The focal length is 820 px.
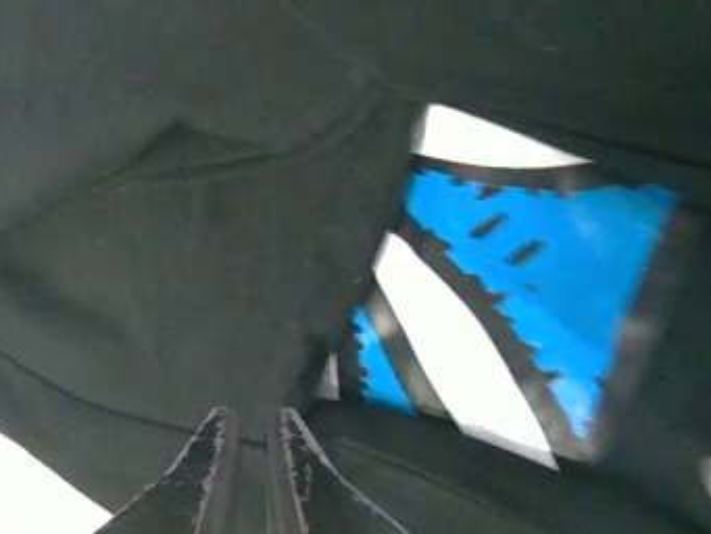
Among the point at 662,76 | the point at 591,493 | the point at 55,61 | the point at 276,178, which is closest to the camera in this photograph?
the point at 662,76

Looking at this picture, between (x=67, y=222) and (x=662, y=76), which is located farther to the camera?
(x=67, y=222)

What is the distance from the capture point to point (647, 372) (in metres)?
0.161

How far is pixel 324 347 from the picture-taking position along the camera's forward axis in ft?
0.672

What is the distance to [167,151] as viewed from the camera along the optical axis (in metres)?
0.214

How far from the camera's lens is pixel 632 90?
0.151 metres

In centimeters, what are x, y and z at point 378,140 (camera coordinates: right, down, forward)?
(0.5, -2.7, 18.3)

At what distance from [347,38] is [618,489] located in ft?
0.355

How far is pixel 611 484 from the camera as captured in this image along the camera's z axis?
170 millimetres

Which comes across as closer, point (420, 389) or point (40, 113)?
point (420, 389)

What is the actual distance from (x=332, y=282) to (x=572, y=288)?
2.23 inches

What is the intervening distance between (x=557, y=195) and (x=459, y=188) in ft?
0.072

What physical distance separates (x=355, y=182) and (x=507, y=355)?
5.1 cm

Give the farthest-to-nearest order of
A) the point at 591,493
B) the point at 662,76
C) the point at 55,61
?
the point at 55,61 > the point at 591,493 > the point at 662,76

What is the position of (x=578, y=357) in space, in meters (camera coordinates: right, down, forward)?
(0.045, 0.019, 0.170)

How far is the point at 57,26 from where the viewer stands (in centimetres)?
22.7

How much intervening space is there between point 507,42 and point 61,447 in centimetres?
20.4

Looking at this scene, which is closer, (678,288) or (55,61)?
(678,288)

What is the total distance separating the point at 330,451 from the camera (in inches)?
8.14

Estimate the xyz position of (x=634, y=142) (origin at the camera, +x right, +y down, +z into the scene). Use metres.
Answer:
(0.049, -0.022, 0.154)

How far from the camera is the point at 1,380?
287mm

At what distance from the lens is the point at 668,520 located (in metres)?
0.164

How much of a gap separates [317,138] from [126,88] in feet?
0.192
